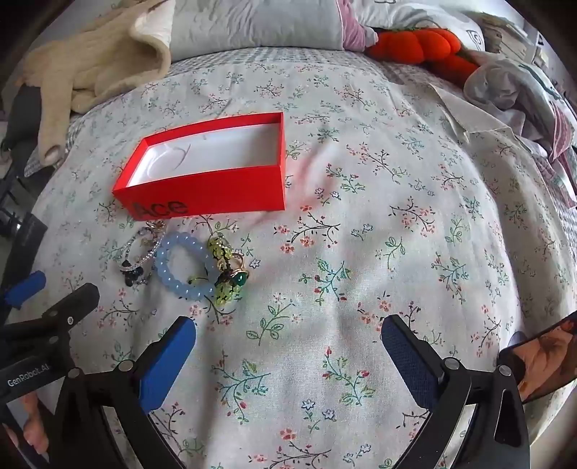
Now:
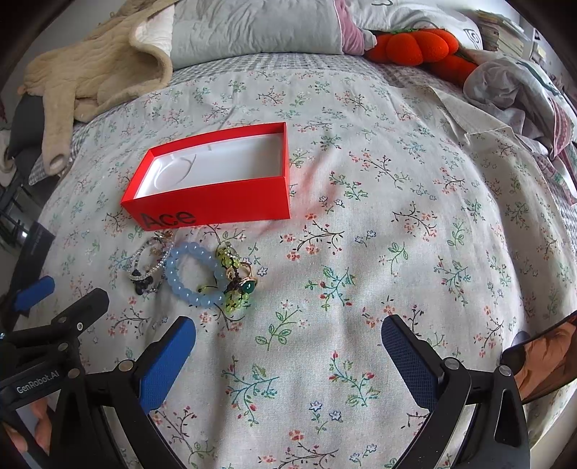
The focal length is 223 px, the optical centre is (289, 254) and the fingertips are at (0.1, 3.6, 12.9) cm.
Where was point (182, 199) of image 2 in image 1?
[174, 188]
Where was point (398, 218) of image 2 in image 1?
[395, 212]
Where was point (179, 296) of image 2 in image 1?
[169, 288]
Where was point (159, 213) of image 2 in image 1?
[151, 202]
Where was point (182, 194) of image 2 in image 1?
[174, 183]
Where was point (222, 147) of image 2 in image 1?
[217, 136]
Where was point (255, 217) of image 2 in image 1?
[249, 207]
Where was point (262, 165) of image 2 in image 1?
[257, 155]
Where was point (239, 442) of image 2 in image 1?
[228, 440]
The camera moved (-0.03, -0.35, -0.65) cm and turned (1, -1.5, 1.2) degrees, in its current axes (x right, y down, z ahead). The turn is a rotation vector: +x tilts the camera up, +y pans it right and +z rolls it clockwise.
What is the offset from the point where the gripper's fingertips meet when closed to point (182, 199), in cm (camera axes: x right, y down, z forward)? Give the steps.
In image 1: (174, 188)
Lens distortion: too large to triangulate
Estimated depth ~ 18.6 cm
Right of the camera ~ -10.0 cm
Down from the camera ~ -5.1 cm
Offset = (right, down, depth) - fingertips = (-10.0, -5.1, 18.6) - (0.1, 3.6, 12.9) = (-10.1, -8.7, 5.7) cm
Between the fingers? no
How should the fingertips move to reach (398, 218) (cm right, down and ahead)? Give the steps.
In image 1: (395, 212)
Lens distortion: small
With the camera's turn undone = (395, 212) rotated by (-1, 1.5, -1.2) degrees = (401, 213)
Parallax in y = 213 - 218 = -5 px, too small to triangulate
Estimated depth ~ 21.6 cm
Right of the camera ~ 11.6 cm
Down from the camera ~ -3.9 cm
Offset = (right, down, depth) - fingertips = (11.6, -3.9, 21.6) - (0.1, 3.6, 12.9) = (11.5, -7.5, 8.7) cm
Between the fingers? no
